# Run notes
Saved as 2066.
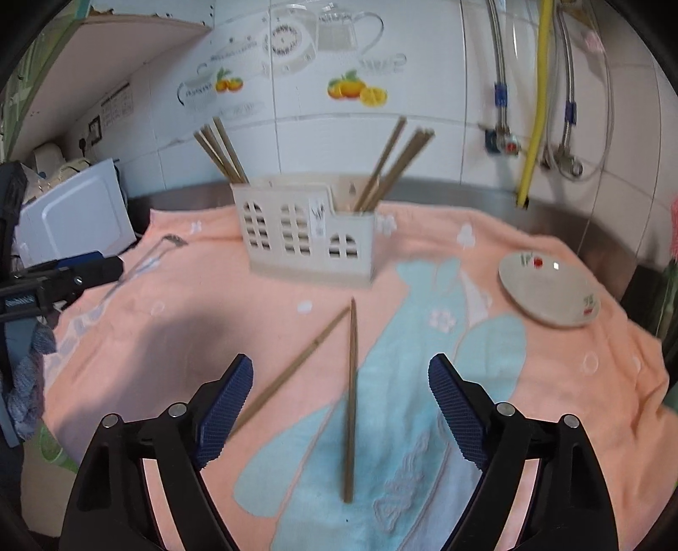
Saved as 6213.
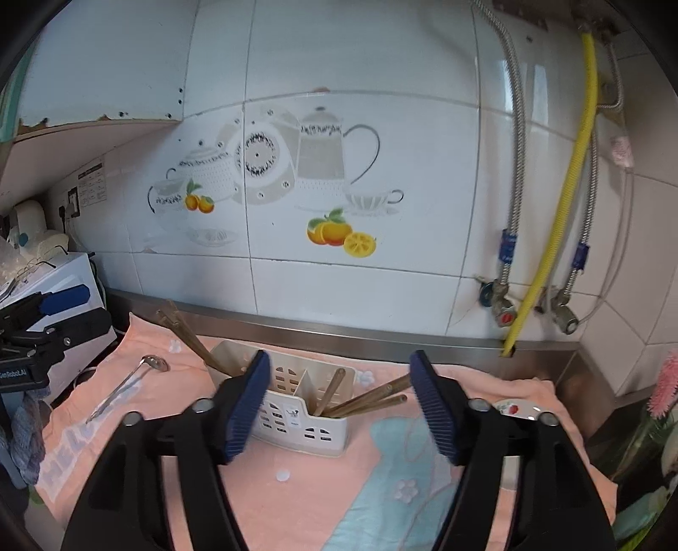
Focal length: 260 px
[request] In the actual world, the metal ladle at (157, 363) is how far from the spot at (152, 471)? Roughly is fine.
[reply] 493 mm
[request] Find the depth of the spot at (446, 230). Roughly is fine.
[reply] 332 mm
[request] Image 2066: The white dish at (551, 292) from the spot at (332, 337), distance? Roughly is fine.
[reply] 347 mm
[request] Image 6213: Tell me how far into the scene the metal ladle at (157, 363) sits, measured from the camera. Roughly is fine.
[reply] 423 mm
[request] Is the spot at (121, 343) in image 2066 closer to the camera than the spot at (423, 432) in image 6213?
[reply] yes
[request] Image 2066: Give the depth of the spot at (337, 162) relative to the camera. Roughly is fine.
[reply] 424 mm
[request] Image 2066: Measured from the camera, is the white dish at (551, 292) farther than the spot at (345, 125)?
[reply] no
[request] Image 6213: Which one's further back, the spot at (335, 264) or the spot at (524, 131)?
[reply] the spot at (335, 264)
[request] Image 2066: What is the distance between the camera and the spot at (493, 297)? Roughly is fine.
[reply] 327 mm
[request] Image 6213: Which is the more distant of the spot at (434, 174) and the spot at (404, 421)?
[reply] the spot at (404, 421)
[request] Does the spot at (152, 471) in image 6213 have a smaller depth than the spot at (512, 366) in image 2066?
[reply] yes
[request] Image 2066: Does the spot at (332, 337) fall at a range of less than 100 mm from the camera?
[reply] no
